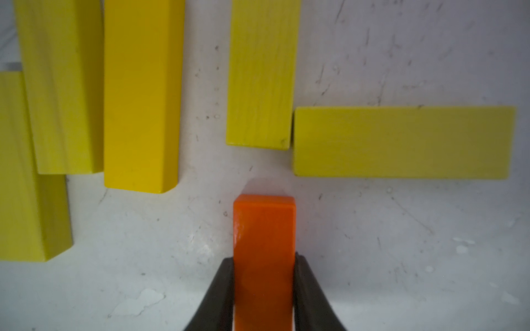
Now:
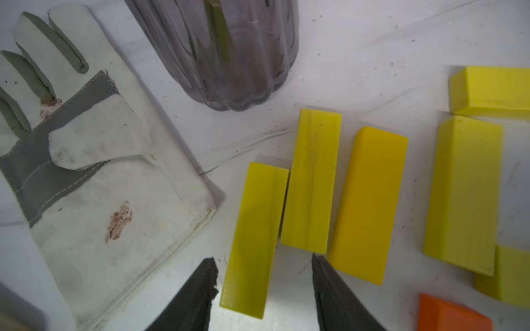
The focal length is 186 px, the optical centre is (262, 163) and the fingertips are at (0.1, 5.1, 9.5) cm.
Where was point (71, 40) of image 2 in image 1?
out of view
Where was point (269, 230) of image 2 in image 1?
[19, 157]
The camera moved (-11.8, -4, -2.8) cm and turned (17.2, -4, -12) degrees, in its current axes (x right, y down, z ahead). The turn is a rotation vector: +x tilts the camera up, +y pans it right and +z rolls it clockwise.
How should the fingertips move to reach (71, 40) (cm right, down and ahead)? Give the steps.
In image 1: out of view, so can't triangulate
Depth by eye: about 18.3 cm
Right of the camera: about -18.8 cm
Down from the camera: about -11.4 cm
From the fingertips = (right, down, depth) - fingertips = (-18.8, -11.4, 18.3) - (0.1, 5.1, 9.5) = (-18.9, -16.5, 8.8) cm
If I closed now, would that point be between the fingertips? no
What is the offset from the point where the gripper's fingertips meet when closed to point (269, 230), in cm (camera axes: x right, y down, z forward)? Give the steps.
In image 1: (19, 157)
Lens distortion: small
Without the rotation = (19, 157) rotated by (-17.2, 4, 12) degrees = (52, 166)
Shift in x = 52 - 269 = -217 px
Pixels from centre = 52 - 262 = -210 px
Depth = (focal length * move right - pixels from centre * move ahead) / shift = (186 * (-11.8) - (-210) * (-2.8)) / (-217) = (-2194.8 - 588) / (-217) = -2782.8 / (-217) = 12.8 cm
Right of the camera: about 0.5 cm
Down from the camera: about 4.3 cm
From the fingertips = (right, down, depth) - fingertips = (0.5, 4.3, 12.8) - (0.1, 5.1, 9.5) = (0.4, -0.8, 3.3) cm
If I closed now, would that point be between the fingertips? no
